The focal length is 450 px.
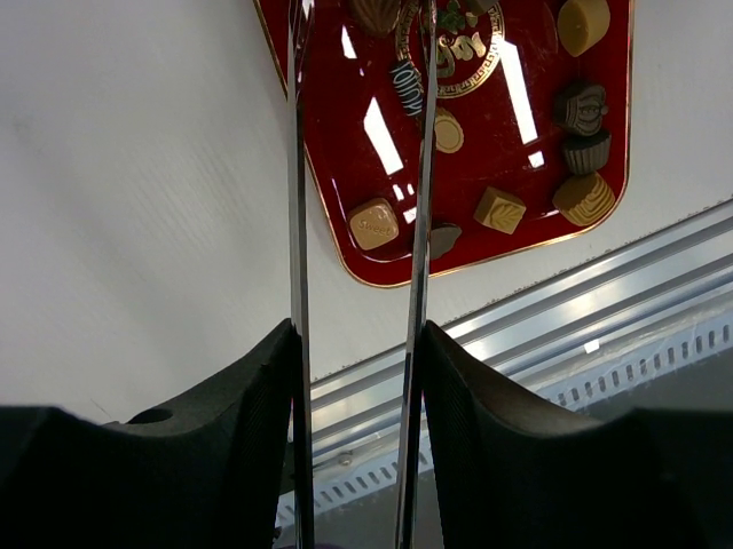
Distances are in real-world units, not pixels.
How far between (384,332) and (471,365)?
0.203 metres

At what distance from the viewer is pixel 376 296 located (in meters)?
0.291

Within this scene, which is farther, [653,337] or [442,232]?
[653,337]

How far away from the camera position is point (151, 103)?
0.221m

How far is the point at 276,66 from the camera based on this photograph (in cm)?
21.8

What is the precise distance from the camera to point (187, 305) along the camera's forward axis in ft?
0.912

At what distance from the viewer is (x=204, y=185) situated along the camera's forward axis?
244 millimetres

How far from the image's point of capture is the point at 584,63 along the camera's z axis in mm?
231

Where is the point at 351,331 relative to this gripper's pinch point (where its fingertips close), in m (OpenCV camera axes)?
(-0.008, 0.018, 0.152)

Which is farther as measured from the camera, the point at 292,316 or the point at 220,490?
the point at 292,316

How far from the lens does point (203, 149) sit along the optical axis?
0.771 ft

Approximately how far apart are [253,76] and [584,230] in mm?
200

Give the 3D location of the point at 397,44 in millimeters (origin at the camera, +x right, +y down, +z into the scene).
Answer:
(15, -115, 219)

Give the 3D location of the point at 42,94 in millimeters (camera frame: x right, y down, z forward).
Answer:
(-156, -88, 214)

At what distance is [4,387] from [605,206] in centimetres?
38.8

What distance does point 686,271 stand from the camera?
1.014 feet

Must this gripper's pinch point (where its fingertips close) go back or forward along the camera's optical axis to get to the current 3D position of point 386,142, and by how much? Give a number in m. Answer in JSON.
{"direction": "forward", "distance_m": 0.092}

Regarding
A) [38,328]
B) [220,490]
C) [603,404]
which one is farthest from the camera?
[603,404]

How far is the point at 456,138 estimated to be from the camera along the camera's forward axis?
23.0 cm

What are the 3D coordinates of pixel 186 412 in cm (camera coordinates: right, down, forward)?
(-3.0, 2.3, 7.4)

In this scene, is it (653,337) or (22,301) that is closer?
(22,301)

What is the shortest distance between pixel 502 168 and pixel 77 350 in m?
0.286

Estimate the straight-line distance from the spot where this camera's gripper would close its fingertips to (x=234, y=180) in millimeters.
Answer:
137

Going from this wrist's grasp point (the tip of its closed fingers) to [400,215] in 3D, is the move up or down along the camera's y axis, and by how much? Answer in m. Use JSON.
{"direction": "up", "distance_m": 0.054}

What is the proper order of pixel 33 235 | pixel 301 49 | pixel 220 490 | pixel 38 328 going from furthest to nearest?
1. pixel 38 328
2. pixel 33 235
3. pixel 301 49
4. pixel 220 490

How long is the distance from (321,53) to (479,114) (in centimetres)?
8.8

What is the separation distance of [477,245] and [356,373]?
0.125 m
